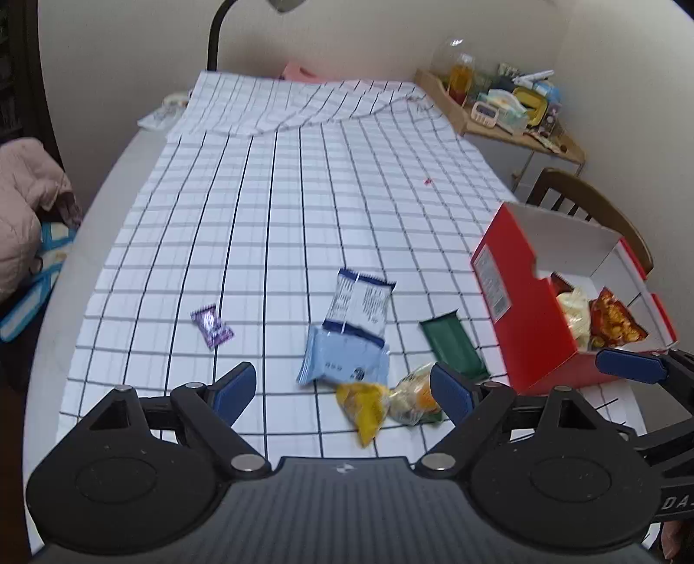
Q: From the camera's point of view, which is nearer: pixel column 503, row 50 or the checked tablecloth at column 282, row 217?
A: The checked tablecloth at column 282, row 217 is in front.
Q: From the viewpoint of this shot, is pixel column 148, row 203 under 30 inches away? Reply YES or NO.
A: YES
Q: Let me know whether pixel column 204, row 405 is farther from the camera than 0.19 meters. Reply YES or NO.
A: NO
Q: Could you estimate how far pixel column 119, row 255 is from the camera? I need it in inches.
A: I'd estimate 13.6 inches.
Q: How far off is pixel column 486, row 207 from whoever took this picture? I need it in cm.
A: Estimated at 54.6 centimeters.
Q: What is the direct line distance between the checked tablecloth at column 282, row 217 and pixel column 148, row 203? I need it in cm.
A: Estimated: 21.2 centimeters.
